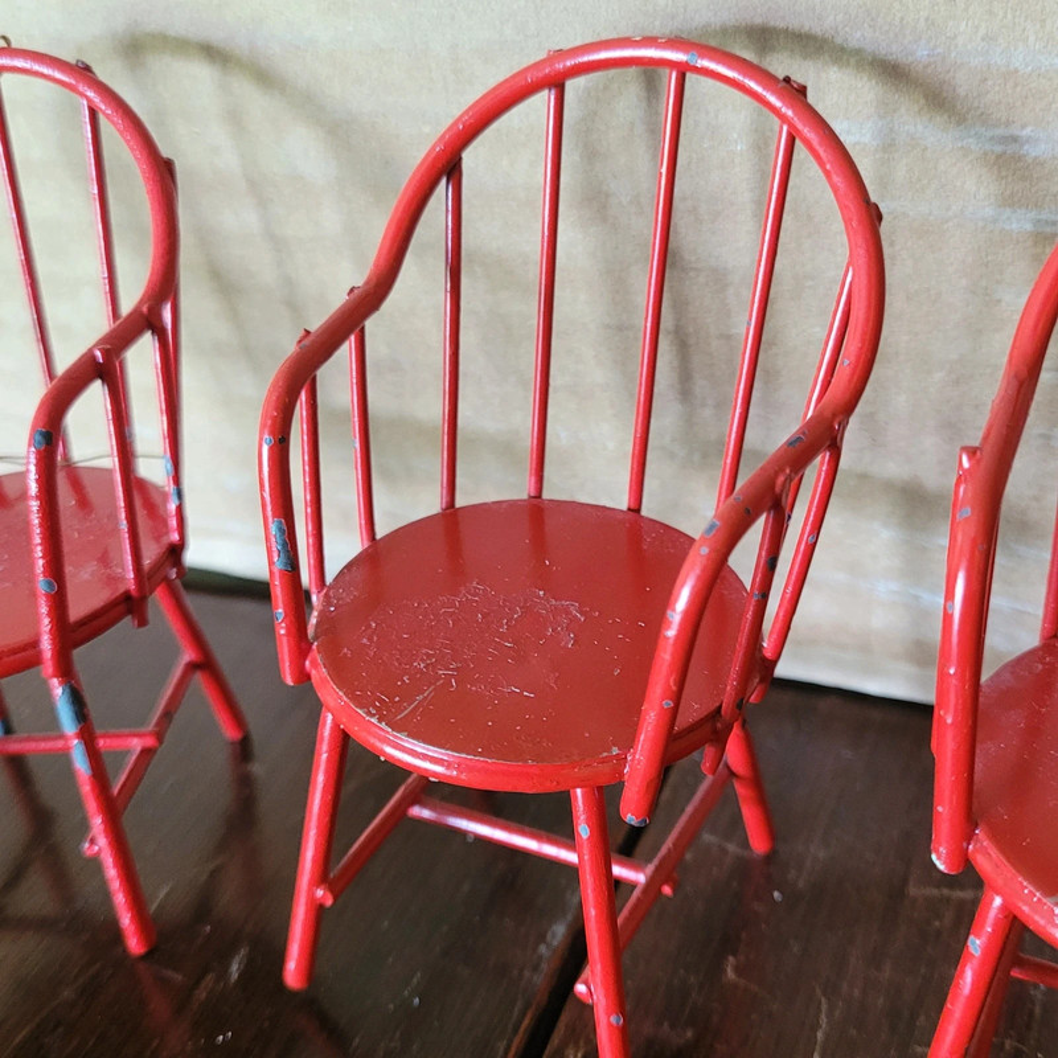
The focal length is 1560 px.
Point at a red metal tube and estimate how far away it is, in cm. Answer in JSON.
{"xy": [656, 292], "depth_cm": 36.1}
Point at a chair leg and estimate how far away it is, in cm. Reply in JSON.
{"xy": [315, 852], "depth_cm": 36.3}
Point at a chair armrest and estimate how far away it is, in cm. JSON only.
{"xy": [700, 591], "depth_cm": 27.5}
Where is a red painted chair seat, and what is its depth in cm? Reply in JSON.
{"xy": [512, 639], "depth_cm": 33.7}
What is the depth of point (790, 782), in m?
0.435
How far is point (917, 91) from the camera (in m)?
0.347
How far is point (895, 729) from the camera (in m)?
0.449
